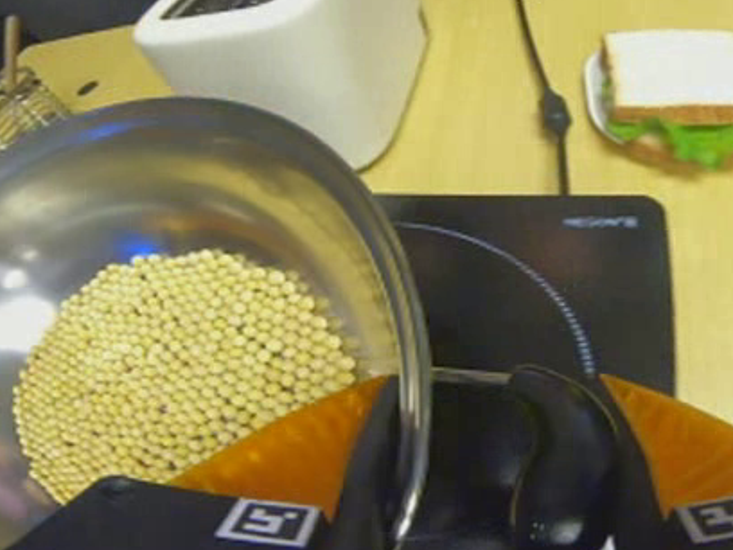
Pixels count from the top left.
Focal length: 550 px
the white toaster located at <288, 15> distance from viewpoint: 23.2 cm
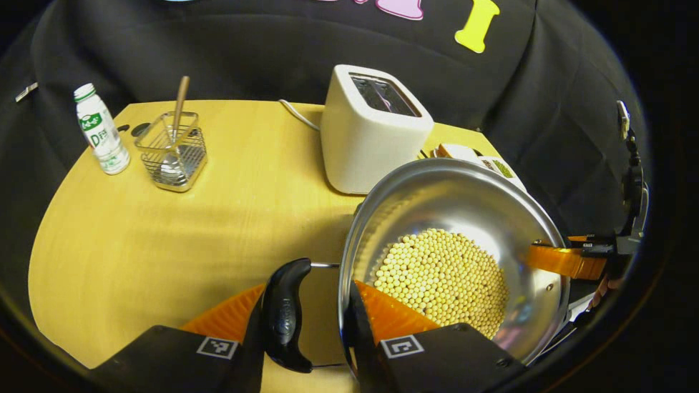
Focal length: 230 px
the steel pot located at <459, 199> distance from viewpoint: 22.4 cm
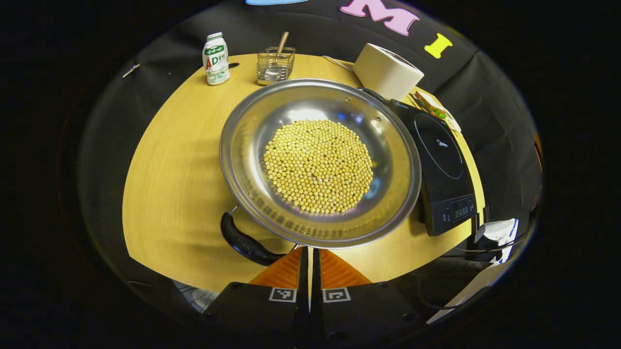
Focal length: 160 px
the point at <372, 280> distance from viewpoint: 19.3 cm
